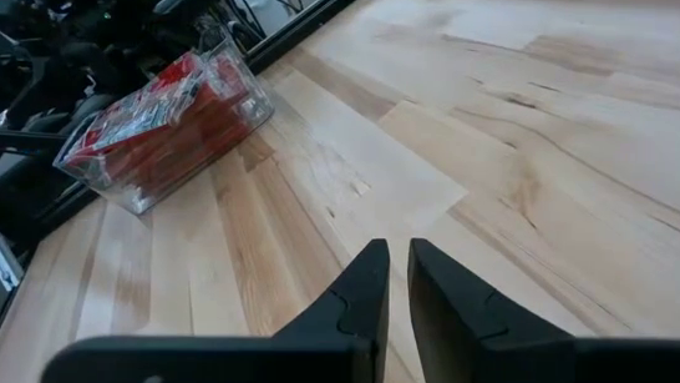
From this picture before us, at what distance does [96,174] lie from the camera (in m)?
0.460

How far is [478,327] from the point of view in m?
0.062

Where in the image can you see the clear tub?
(138, 189)

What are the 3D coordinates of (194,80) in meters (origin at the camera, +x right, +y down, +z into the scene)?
(-0.162, -0.124, 0.456)

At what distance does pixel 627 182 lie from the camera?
0.680 ft

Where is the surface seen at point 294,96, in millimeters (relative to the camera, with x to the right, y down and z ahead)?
(-57, -119, 510)

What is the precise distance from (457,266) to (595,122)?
218 millimetres

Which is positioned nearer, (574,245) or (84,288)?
(574,245)

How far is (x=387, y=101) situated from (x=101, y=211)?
0.441m

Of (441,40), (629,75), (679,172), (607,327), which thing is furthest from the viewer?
(441,40)

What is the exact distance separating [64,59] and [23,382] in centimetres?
34.3

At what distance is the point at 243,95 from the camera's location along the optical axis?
0.479m

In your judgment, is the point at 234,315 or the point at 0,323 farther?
the point at 0,323

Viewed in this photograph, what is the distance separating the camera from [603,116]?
0.245m

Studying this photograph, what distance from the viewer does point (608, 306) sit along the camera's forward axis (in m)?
0.173

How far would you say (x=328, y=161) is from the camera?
0.369 meters

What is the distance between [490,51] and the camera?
360 mm

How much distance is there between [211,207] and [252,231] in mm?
89
